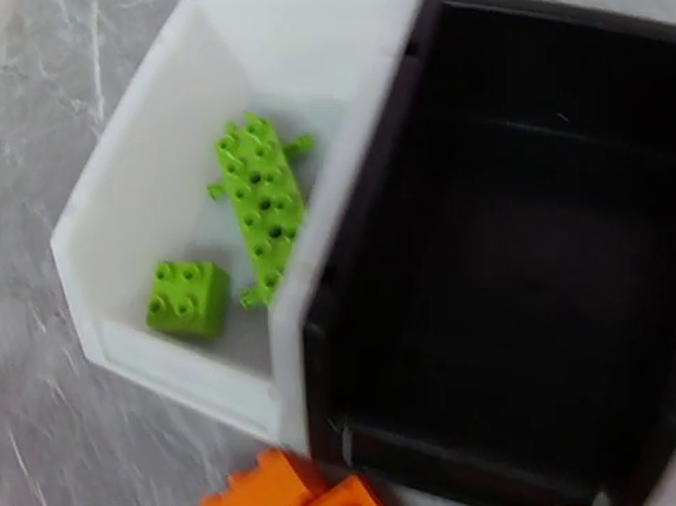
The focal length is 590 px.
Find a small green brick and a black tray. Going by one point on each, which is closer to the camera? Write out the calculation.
Small green brick: at (188, 297), depth ~ 26.0 cm
Black tray: at (535, 27), depth ~ 19.7 cm
Depths: 19.7 < 26.0
Closer to the camera: black tray
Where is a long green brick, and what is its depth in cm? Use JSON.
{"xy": [263, 200], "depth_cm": 26.9}
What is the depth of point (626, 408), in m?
0.20
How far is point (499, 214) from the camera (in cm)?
24.8
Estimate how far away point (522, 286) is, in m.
0.23
